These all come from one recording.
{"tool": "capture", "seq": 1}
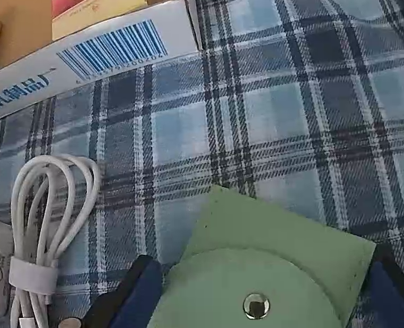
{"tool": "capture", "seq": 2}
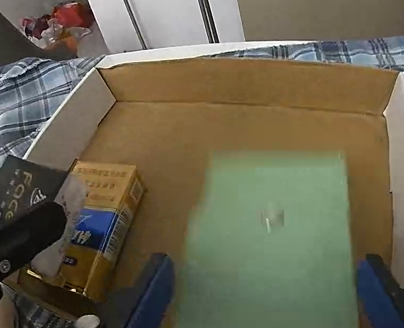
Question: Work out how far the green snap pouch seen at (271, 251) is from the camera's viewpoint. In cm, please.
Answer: roughly 12.6cm

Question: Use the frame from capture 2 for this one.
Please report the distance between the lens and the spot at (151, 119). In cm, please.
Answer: roughly 26.3cm

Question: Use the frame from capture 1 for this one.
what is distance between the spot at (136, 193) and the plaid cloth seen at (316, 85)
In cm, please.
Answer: roughly 9.5cm

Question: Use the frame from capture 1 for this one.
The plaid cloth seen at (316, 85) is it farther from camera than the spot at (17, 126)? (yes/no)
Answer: no

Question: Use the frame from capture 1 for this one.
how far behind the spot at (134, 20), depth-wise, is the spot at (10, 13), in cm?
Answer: roughly 8.7cm

